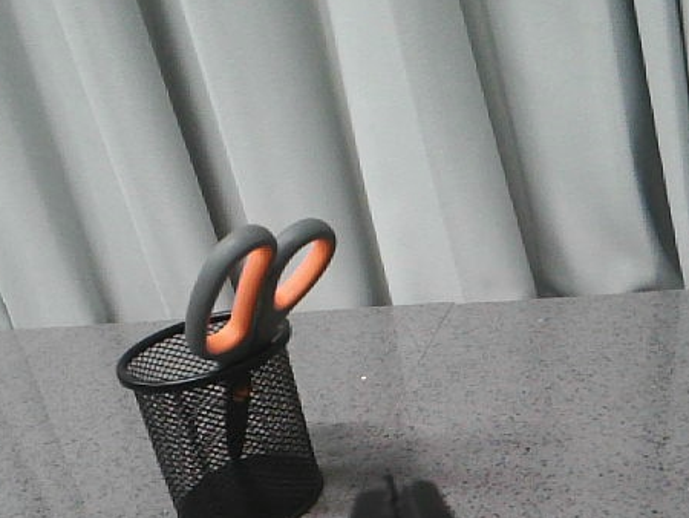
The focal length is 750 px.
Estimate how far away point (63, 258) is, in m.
0.762
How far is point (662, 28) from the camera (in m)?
0.521
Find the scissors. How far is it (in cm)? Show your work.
Location: (265, 299)
Edges: (199, 354), (297, 221)
Span in pixels = sqrt((297 - 199)^2 + (354 - 221)^2) = 165 px
True span: about 7.2 cm
Depth = focal length * true span / span in pixels = 750 * 7.2 / 165 = 32.7 cm
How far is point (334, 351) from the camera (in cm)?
59.3
